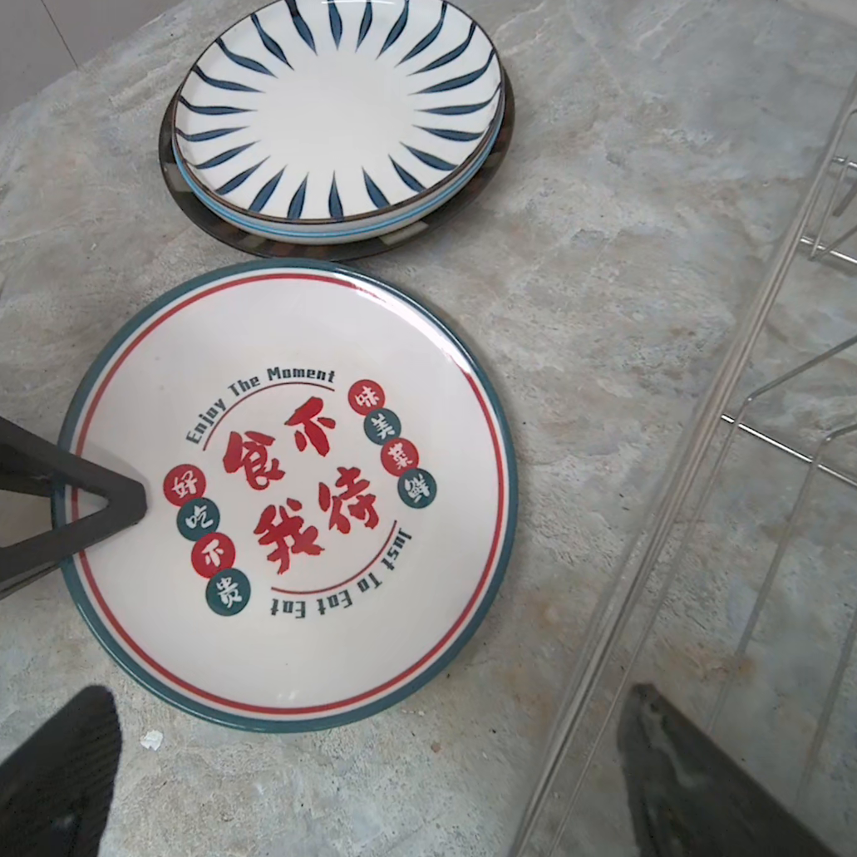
Would the NumPy slice img[:, img.shape[1] // 2:] include the part of the character plate near x=288, y=492? -> no
Would tapping the character plate near x=288, y=492 from the left move it closer to the middle of the image? -> yes
